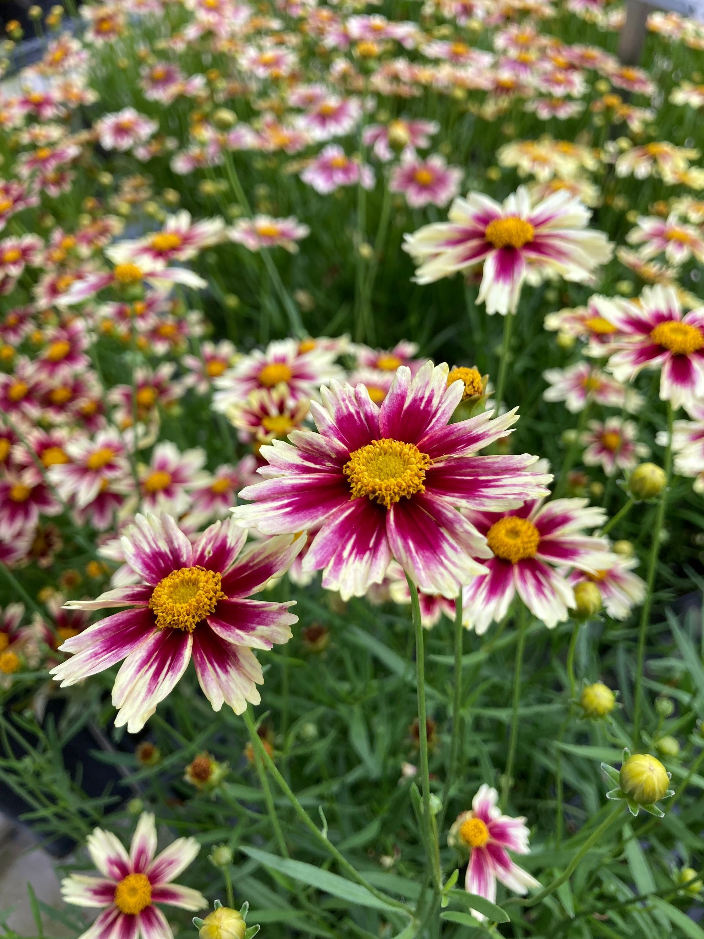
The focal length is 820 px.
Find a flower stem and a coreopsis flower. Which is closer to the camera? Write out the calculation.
Flower stem: pixel (649, 589), depth ≈ 19.7 cm
Coreopsis flower: pixel (388, 483), depth ≈ 13.1 cm
Compare the depths: 13.1 < 19.7
Closer to the camera: coreopsis flower
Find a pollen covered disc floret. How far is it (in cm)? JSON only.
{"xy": [387, 470], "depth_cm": 13.3}
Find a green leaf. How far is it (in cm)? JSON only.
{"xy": [319, 879], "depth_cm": 14.8}
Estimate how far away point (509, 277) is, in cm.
19.9
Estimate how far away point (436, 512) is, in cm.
13.0
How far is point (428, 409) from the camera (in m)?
0.14
